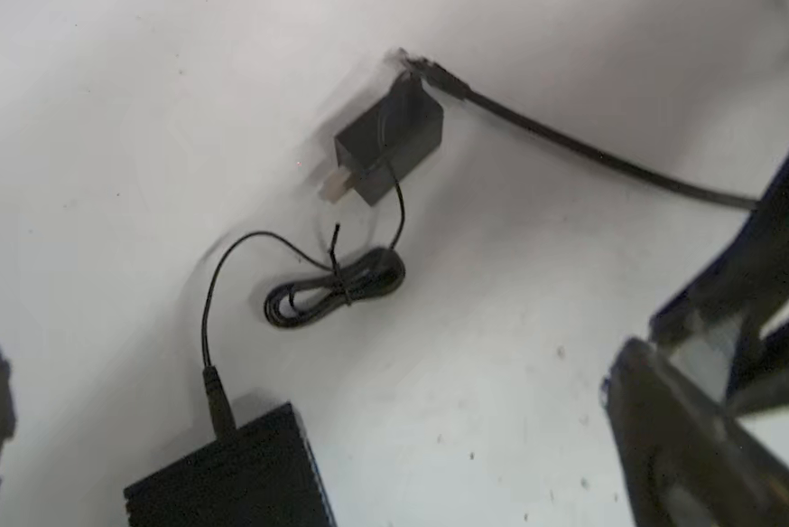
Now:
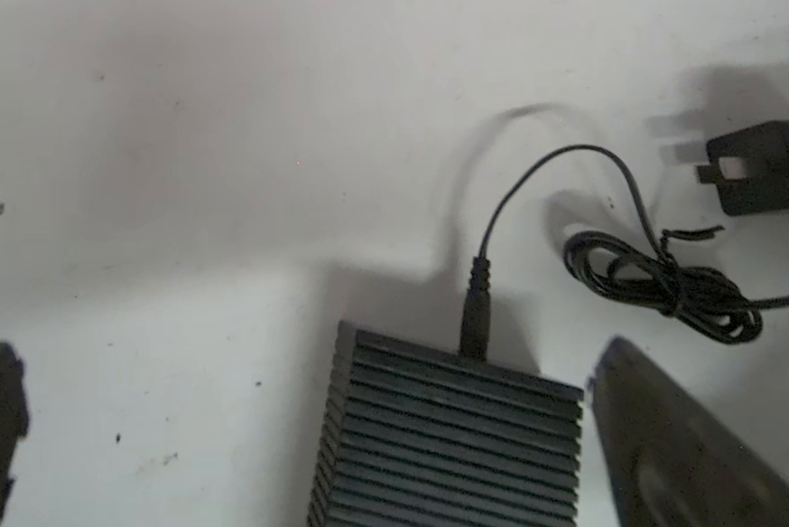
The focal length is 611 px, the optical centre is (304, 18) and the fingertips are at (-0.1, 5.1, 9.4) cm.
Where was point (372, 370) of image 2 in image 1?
[151, 506]
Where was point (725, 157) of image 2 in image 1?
[339, 176]
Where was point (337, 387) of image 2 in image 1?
out of view
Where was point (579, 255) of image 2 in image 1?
[275, 313]
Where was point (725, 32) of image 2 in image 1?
[321, 94]
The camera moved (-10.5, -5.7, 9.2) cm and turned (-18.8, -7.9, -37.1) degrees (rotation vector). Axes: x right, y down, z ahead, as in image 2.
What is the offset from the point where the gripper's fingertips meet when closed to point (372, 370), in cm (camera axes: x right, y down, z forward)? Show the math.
Same point in image 1: (151, 506)
Lens distortion: small
With the camera's turn undone = (151, 506) rotated by (18.8, 7.9, 37.1) degrees = (91, 112)
Parallax in x = 91 - 372 = -281 px
Pixels from centre = 91 - 304 = -213 px
Depth = (focal length × move right - pixels from centre × move ahead) / parallax = (611 × (-10.5) - (-213) × 9.2) / (-281) = (-6415.5 - (-1959.6)) / (-281) = -4455.9 / (-281) = 15.9 cm
Right of the camera ≈ 1.8 cm
Down from the camera ≈ 8.6 cm
From the fingertips = (right, down, depth) - fingertips = (1.8, 8.6, 15.9) - (-0.1, 5.1, 9.4) = (1.9, 3.5, 6.5) cm
Would the fingertips close on that exact spot? no
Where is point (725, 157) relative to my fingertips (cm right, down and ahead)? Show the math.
Same point in image 1: (339, 176)
Lens distortion: small
With the camera's turn undone = (339, 176) rotated by (18.8, 7.9, 37.1) degrees = (379, 1)
Parallax in x = 379 - 725 = -346 px
Pixels from centre = 379 - 304 = 75 px
Depth = (focal length × move right - pixels from centre × move ahead) / parallax = (611 × (-10.5) - 75 × 9.2) / (-346) = (-6415.5 - 690) / (-346) = -7105.5 / (-346) = 20.5 cm
Right of the camera ≈ 14.2 cm
Down from the camera ≈ 4.4 cm
From the fingertips = (right, down, depth) - fingertips = (14.2, 4.4, 20.5) - (-0.1, 5.1, 9.4) = (14.3, -0.7, 11.1) cm
Would the fingertips close on that exact spot? no
